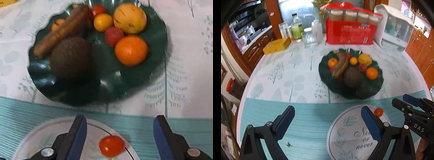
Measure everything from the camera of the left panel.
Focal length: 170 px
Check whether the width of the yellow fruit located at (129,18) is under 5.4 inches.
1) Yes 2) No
1) Yes
